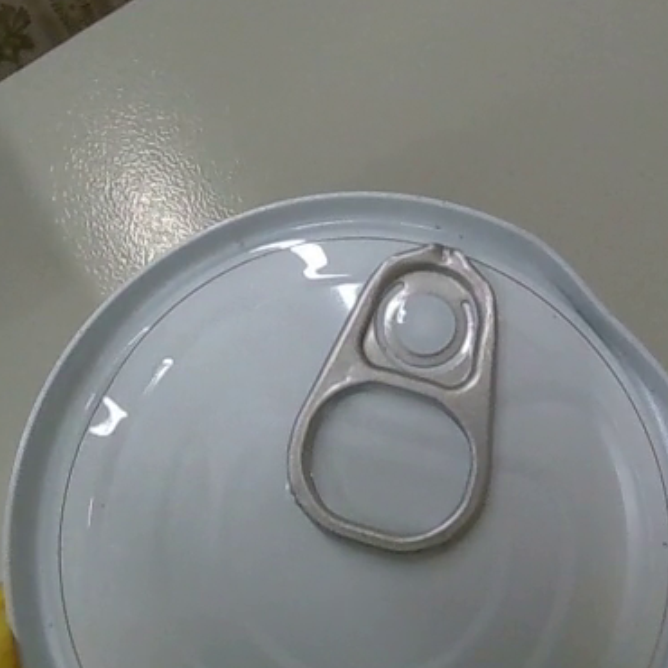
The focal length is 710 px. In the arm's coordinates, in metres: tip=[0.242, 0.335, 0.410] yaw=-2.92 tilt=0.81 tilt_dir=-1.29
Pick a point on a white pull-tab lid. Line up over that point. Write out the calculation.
White pull-tab lid: at (363, 529)
Where the gripper would land: (359, 598)
Offset right in the image ~ 0.003 m
Offset up in the image ~ 0.007 m
Image right, in the arm's axes = (cos(yaw), sin(yaw)) = (cos(-2.92), sin(-2.92)) = (-0.976, -0.220)
Image up, in the arm's axes = (-sin(yaw), cos(yaw)) = (0.220, -0.976)
Move = offset right * image right + offset up * image up = 0.003 * (-0.976, -0.220) + 0.007 * (0.220, -0.976) = (-0.001, -0.007) m
New position = tip + move = (0.242, 0.335) + (-0.001, -0.007) = (0.241, 0.328) m
Length of the move = sqrt((-0.001)**2 + (-0.007)**2) = 0.007 m
Already lined up (within 0.02 m)? 0.007 < 0.02, so yes
